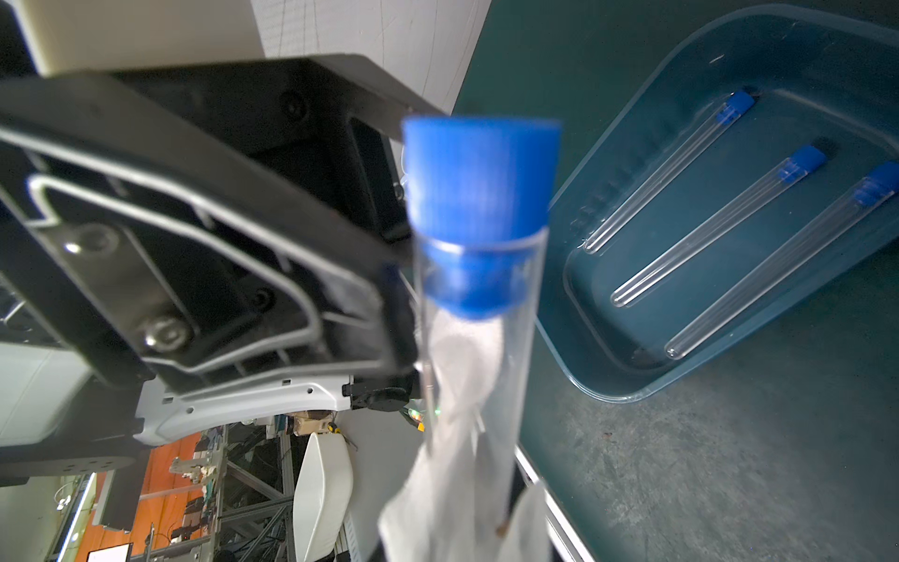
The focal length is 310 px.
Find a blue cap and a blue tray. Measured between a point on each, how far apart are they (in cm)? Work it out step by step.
Blue cap: at (738, 104), depth ≈ 23.7 cm
Blue tray: at (816, 61), depth ≈ 18.9 cm
Gap across the image ≈ 0.5 cm
Depth gap = 23.7 - 18.9 = 4.8 cm
Straight-line distance = √(gap across the image² + depth gap²) = √(0.5² + 4.8²) = 4.8 cm
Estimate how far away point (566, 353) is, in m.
0.266
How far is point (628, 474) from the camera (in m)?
0.264
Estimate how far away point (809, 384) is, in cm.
19.4
